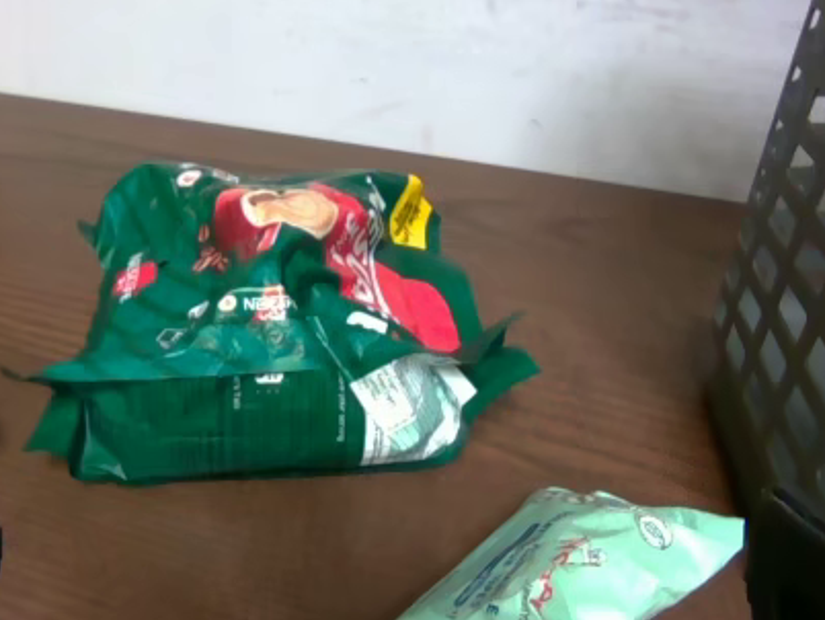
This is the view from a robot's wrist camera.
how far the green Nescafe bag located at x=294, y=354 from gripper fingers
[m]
It's 0.181 m.
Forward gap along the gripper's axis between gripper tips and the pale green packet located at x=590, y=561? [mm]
Roughly 84 mm ahead of the tips.
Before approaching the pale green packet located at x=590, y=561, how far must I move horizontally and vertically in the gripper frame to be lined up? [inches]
Go 3.5 in to the right and 4.0 in down.
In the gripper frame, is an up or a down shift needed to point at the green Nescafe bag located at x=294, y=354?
In the tool frame, pointing straight at the green Nescafe bag located at x=294, y=354 requires the gripper to move down.
